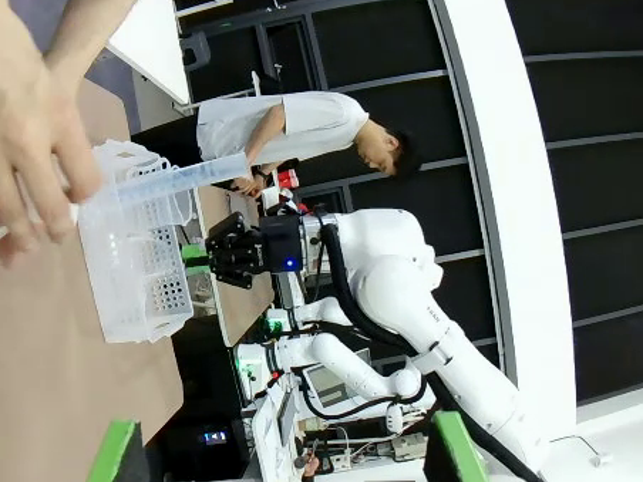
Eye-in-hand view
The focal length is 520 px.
<question>Work out how far the spot at pixel (453,122) is from the camera's viewpoint.</question>
<answer>About 4.68m.</answer>
<question>Work out how far the spot at pixel (555,378) is from the camera's viewpoint.</question>
<answer>About 4.31m.</answer>
<question>Work out how far the spot at pixel (447,50) is from the camera's viewpoint.</question>
<answer>About 4.61m.</answer>
<question>Work out how far the spot at pixel (463,66) is from the camera's viewpoint.</question>
<answer>About 4.42m.</answer>
<question>Work out how far the spot at pixel (329,454) is from the camera's viewpoint.</question>
<answer>About 4.43m.</answer>
<question>Work out how far the spot at pixel (242,34) is from the camera's viewpoint.</question>
<answer>About 4.76m.</answer>
<question>depth of the spot at pixel (152,302)</question>
<answer>About 0.85m.</answer>
